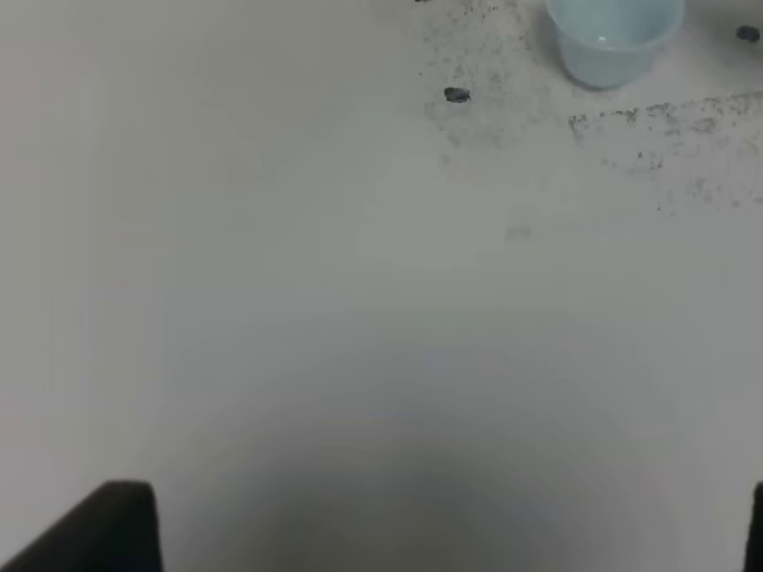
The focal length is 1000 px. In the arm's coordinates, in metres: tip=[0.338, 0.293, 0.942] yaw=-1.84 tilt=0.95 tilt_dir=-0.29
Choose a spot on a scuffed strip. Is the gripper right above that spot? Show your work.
Scuffed strip: at (757, 150)
Going straight down, the gripper lands: below the picture
Error right in the picture ~ 0.135 m
Error up in the picture ~ 0.214 m
Picture right, in the arm's axes = (cos(yaw), sin(yaw)) = (cos(-1.84), sin(-1.84)) = (-0.266, -0.964)
Picture up, in the arm's axes = (-sin(yaw), cos(yaw)) = (0.964, -0.266)
Move = error right * picture right + error up * picture up = 0.135 * (-0.266, -0.964) + 0.214 * (0.964, -0.266) = (0.170, -0.187) m
Goal = tip + move = (0.338, 0.293) + (0.170, -0.187) = (0.508, 0.106) m
Length of the move = sqrt(0.170**2 + (-0.187)**2) = 0.253 m
Lined up (within 0.02 m)? 0.253 >= 0.02, so no
